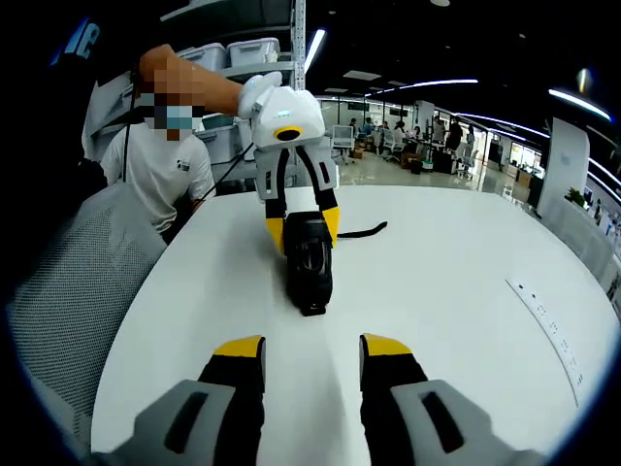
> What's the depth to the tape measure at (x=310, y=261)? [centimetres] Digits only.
19.2
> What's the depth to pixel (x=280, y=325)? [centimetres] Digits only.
19.4
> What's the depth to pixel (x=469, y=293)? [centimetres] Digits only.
21.2
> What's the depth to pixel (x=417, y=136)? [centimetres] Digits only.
418.2
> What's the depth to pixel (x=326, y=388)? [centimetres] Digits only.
13.6
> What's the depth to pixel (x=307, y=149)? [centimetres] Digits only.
22.2
